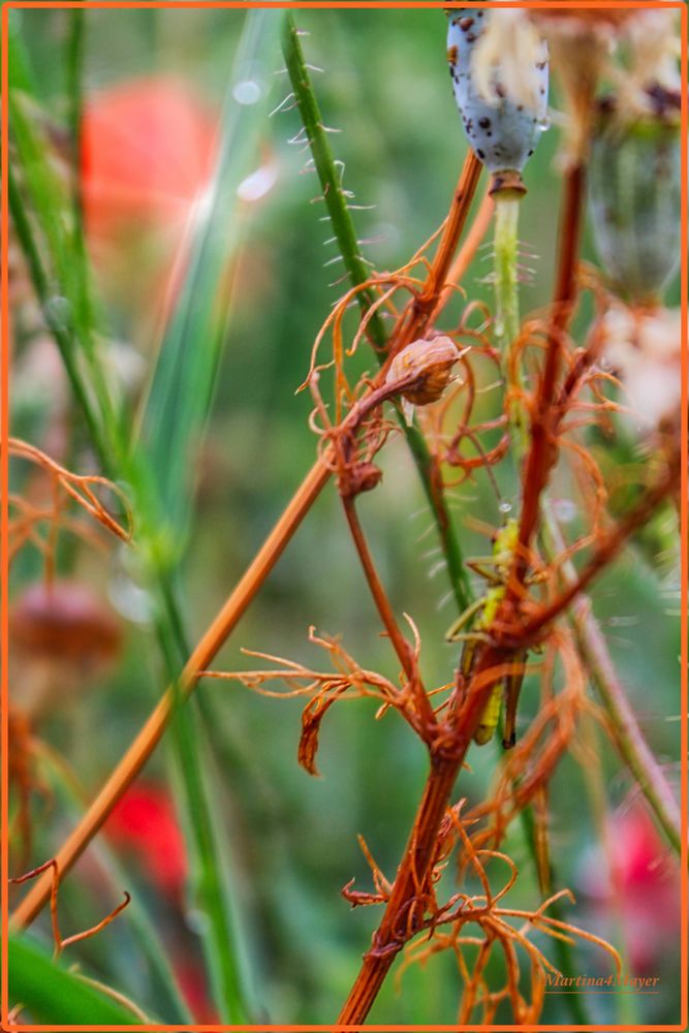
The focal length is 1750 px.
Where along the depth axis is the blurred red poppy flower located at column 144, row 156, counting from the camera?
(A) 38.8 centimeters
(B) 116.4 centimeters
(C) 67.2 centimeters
A
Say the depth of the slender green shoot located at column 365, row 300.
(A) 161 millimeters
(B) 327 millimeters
A
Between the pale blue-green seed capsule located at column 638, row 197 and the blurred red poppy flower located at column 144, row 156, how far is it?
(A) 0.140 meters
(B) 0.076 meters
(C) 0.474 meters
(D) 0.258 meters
D
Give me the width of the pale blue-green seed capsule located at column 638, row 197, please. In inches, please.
0.3 inches
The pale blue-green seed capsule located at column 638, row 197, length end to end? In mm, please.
18 millimeters
